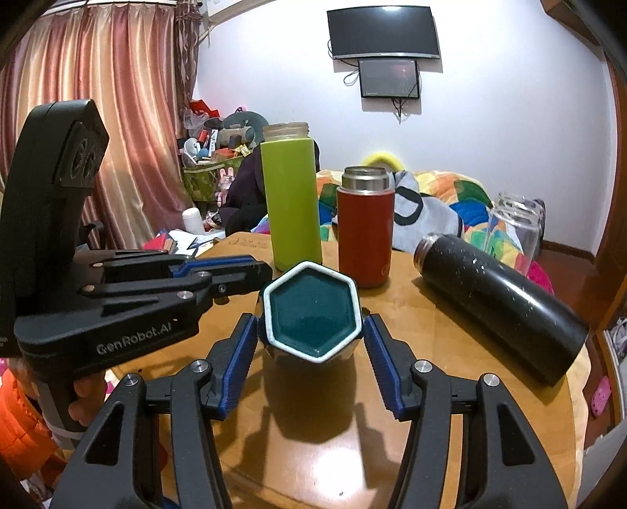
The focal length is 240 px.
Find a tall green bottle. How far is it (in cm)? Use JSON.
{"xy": [288, 157], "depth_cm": 24.4}
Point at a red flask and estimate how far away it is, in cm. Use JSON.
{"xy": [366, 191], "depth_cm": 22.0}
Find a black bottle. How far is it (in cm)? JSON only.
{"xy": [469, 287], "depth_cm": 18.5}
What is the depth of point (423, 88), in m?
1.198
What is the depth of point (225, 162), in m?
1.591
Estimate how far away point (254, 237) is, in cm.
42.7
